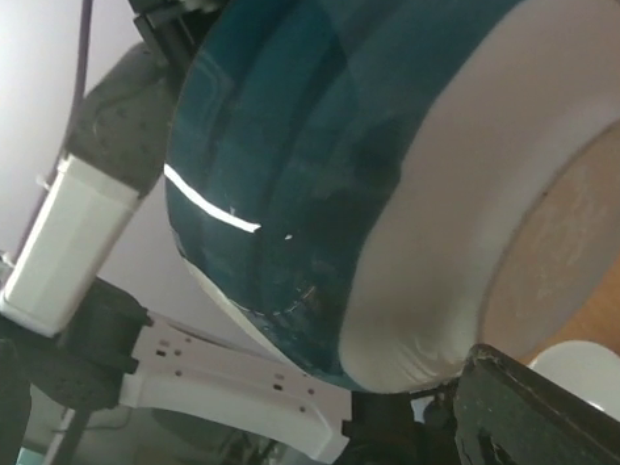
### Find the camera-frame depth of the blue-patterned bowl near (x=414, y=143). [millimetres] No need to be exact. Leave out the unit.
79

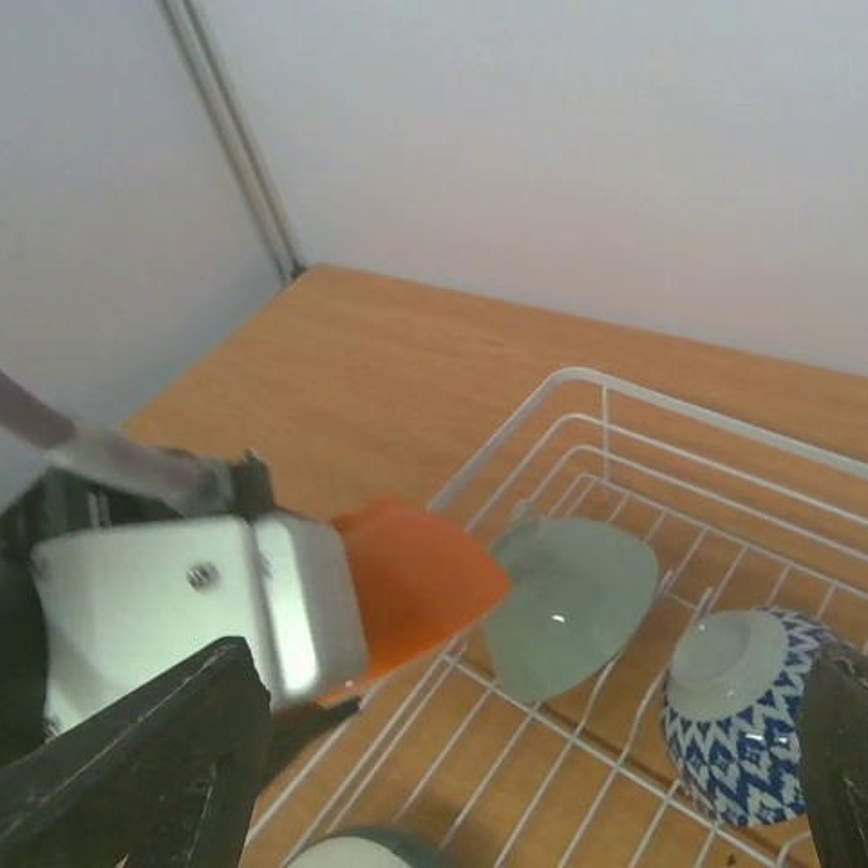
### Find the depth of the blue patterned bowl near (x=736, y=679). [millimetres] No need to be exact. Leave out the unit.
333

